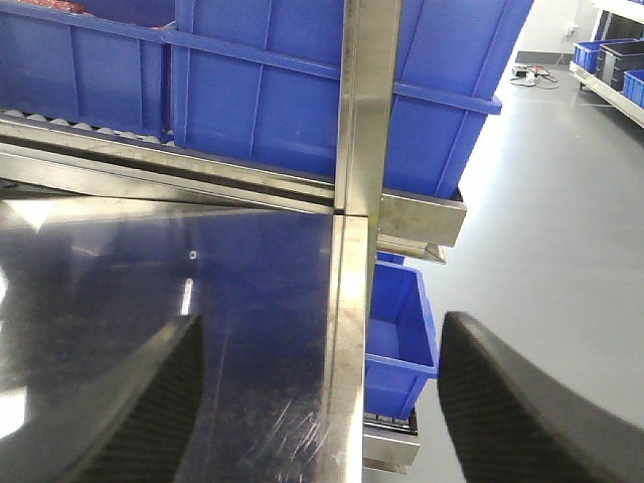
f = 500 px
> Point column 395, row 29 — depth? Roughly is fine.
57 centimetres.
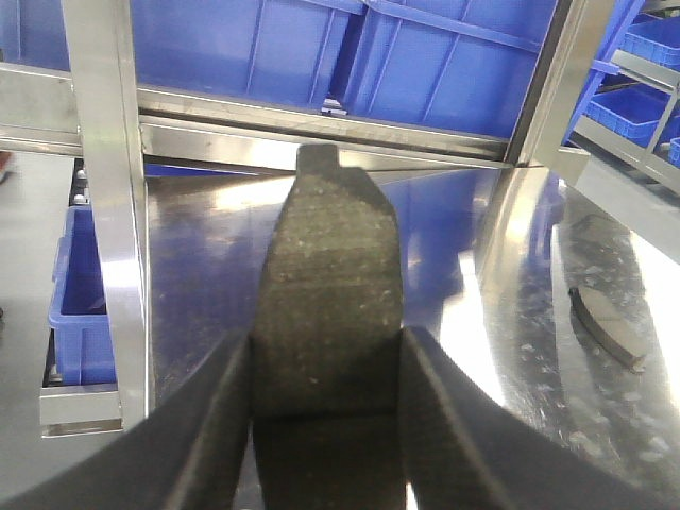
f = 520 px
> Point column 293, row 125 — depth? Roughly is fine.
75 centimetres.
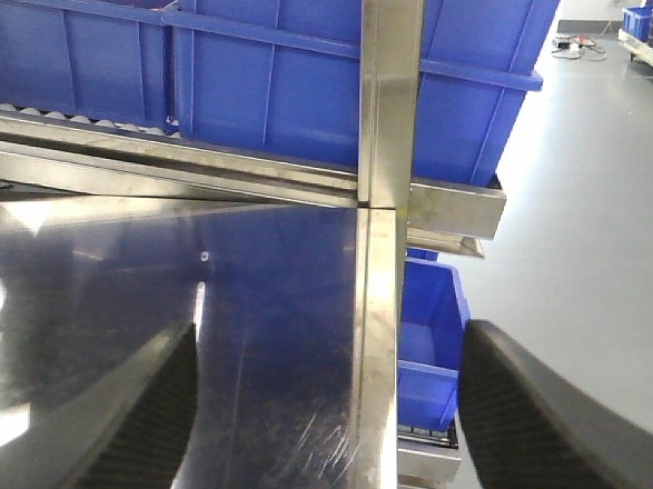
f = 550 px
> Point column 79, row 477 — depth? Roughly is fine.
7 centimetres.
